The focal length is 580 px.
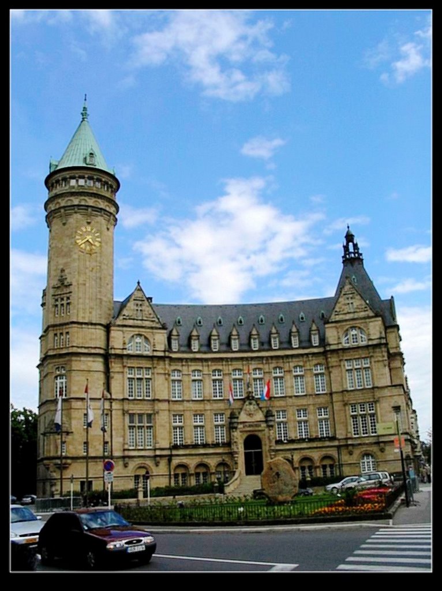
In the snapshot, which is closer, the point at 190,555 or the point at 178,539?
the point at 190,555

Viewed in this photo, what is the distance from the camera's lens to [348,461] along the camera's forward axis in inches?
2511

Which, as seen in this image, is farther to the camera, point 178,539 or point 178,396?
point 178,396

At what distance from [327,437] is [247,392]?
10233mm

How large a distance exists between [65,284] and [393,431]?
125 feet

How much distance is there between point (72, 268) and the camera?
210 ft

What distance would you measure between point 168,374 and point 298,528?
42.5 m

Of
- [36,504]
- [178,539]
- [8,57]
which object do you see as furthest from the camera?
[36,504]

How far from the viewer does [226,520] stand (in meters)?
28.4

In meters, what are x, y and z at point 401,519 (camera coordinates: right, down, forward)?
(8.37, 10.38, 26.98)

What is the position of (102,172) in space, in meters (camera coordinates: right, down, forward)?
(-13.58, -14.11, 66.75)

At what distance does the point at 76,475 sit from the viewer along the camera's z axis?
57.3 m

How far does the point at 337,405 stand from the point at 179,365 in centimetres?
1874

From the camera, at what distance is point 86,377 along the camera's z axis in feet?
200

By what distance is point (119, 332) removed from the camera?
64312mm

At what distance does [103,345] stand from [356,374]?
1130 inches

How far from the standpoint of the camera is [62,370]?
61125mm

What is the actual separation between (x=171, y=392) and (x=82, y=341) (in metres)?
11.9

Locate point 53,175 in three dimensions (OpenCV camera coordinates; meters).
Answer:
(-19.03, -13.66, 66.19)

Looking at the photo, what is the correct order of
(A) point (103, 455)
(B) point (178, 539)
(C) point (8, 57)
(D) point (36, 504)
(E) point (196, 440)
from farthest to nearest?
(E) point (196, 440) > (A) point (103, 455) > (D) point (36, 504) > (B) point (178, 539) > (C) point (8, 57)

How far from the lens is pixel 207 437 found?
66.6m

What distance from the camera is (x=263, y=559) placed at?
1714 cm

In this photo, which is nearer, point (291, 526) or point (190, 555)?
point (190, 555)
